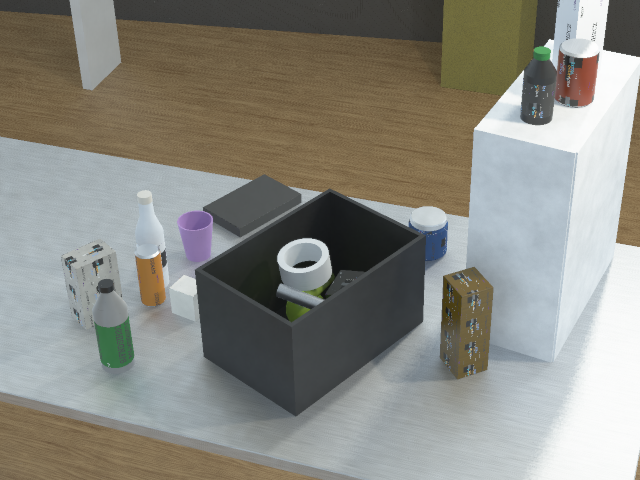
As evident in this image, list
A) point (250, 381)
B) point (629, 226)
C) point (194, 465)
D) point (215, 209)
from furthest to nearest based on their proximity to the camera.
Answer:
point (629, 226) → point (194, 465) → point (215, 209) → point (250, 381)

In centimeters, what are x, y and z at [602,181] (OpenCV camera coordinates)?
(55.4, -11.5, 238.7)

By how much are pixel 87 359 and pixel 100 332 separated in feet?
0.390

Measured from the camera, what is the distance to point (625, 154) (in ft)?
8.274

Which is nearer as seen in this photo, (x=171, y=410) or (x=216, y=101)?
(x=171, y=410)

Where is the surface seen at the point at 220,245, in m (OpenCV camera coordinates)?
(-0.227, 0.013, 2.771)

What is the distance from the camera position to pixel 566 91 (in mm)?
2252

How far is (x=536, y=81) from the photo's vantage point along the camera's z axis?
85.39 inches

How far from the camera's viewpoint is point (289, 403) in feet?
7.560

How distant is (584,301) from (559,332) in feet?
0.569

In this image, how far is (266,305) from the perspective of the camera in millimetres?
2532

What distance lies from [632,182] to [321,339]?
269.8cm

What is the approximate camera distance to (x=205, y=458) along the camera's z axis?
3518 mm

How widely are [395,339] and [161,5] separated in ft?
12.309

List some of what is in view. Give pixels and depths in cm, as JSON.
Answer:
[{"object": "can", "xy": [577, 72], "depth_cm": 222.2}]

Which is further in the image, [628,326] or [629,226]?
[629,226]

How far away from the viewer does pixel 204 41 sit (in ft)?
18.809

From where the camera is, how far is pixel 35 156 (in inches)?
122.42
